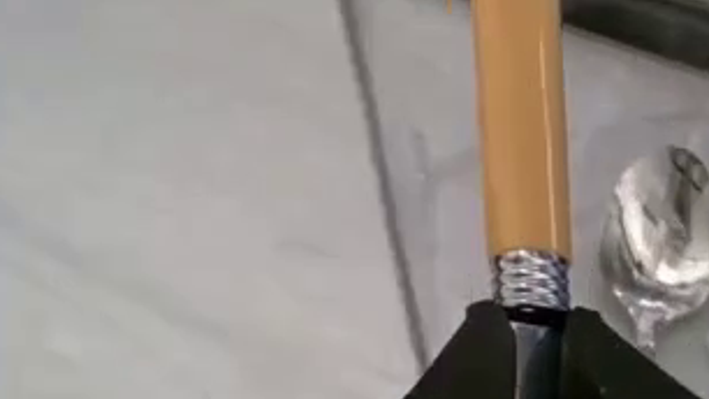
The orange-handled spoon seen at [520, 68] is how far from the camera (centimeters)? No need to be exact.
12 cm
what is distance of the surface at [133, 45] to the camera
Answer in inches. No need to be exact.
15 in
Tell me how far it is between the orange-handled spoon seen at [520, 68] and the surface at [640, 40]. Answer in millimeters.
235 mm
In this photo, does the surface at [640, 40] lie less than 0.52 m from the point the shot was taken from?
yes
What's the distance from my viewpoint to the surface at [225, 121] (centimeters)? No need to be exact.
34 cm
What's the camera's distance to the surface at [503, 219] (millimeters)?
111 mm
